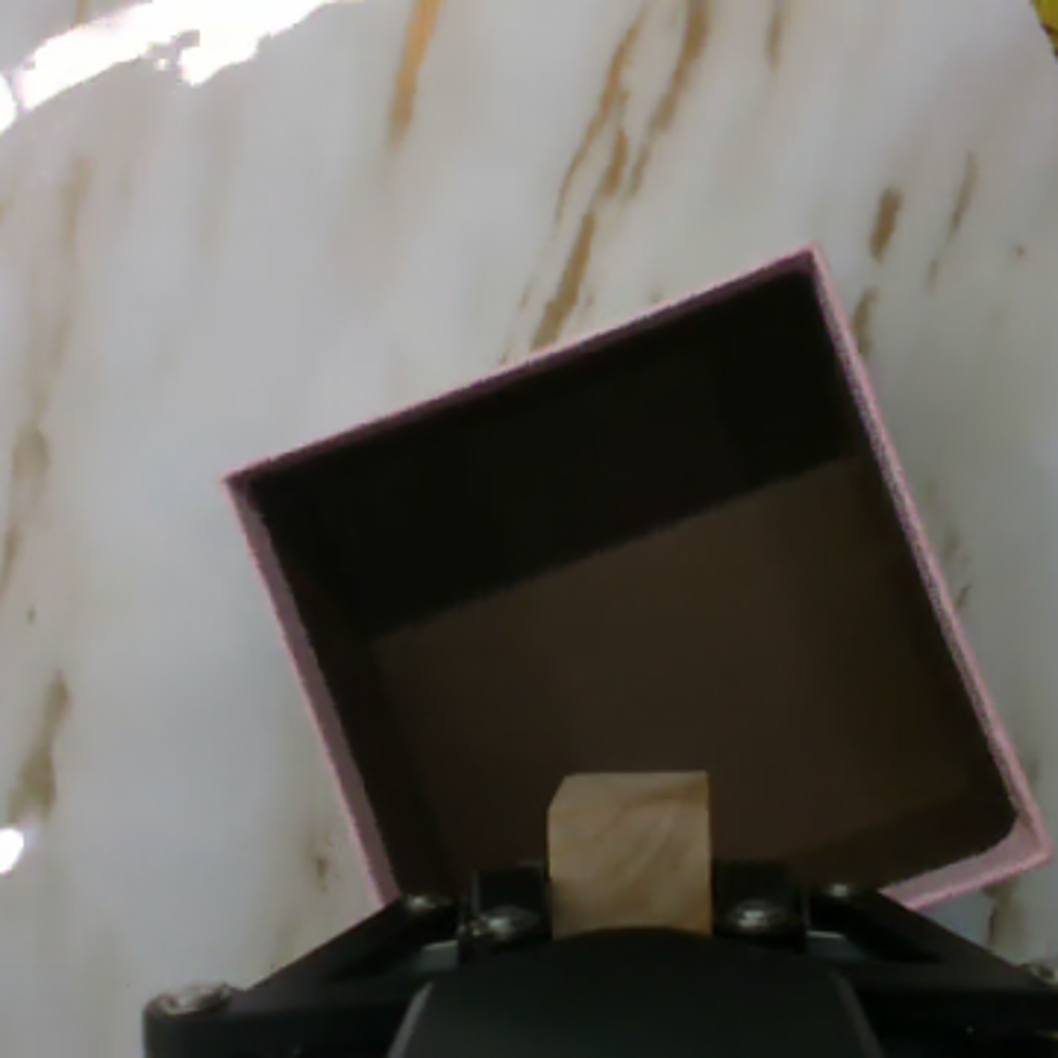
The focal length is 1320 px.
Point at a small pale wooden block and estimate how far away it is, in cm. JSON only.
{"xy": [630, 821], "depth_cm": 14.6}
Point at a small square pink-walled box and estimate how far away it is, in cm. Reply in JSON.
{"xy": [603, 574], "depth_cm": 36.1}
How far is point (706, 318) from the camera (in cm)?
32.3
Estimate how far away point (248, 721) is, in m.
0.363
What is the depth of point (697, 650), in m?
0.360
